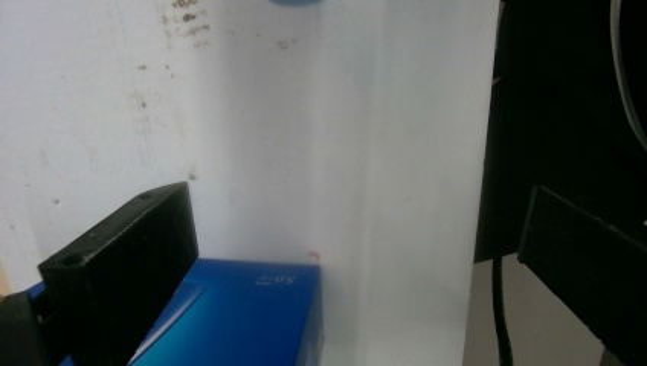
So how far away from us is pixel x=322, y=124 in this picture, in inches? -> 11.0in
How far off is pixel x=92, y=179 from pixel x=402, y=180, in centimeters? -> 29.7cm
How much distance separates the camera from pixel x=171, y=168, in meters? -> 0.309m
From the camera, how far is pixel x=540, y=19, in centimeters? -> 31.2cm
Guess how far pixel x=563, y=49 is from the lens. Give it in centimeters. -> 31.9cm
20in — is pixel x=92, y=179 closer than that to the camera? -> yes
